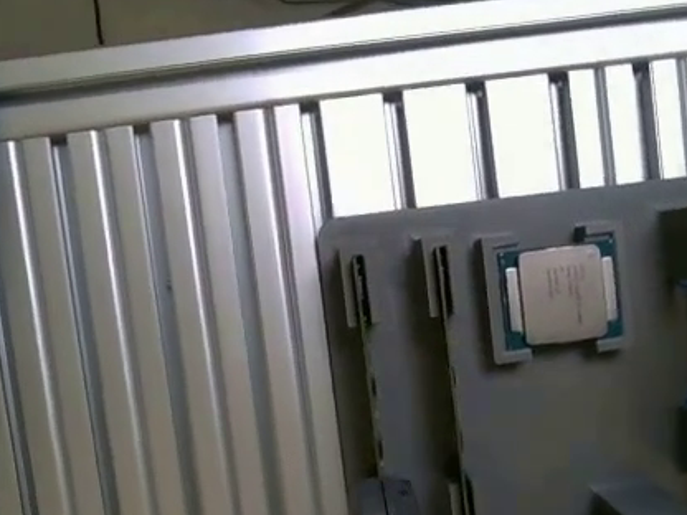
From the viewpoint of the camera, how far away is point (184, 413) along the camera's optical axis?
311mm

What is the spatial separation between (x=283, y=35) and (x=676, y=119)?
192 millimetres

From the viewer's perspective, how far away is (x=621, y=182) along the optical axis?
31.8 centimetres

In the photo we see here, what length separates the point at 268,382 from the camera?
31.1 centimetres

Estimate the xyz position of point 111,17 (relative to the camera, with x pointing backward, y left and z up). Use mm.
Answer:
(-1213, 423, 436)

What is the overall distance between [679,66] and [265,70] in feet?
0.653

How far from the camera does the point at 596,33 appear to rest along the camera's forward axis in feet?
1.054

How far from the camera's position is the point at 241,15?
1212mm

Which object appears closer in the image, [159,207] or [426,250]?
[426,250]

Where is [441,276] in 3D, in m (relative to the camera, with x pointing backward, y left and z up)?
(-0.282, -0.042, -0.009)

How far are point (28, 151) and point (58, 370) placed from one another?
0.349 feet

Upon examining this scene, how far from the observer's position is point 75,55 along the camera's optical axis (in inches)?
12.25

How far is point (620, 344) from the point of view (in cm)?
29.6

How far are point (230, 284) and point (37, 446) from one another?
12.4 cm

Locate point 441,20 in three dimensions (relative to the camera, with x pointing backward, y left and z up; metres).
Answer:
(-0.318, -0.046, 0.111)

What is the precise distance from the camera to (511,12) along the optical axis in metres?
0.319

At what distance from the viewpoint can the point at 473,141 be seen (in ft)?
1.047

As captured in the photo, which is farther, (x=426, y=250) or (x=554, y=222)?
(x=554, y=222)

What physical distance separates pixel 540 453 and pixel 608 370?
0.051 meters

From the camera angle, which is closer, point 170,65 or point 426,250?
point 426,250

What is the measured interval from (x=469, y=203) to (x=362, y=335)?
83 mm
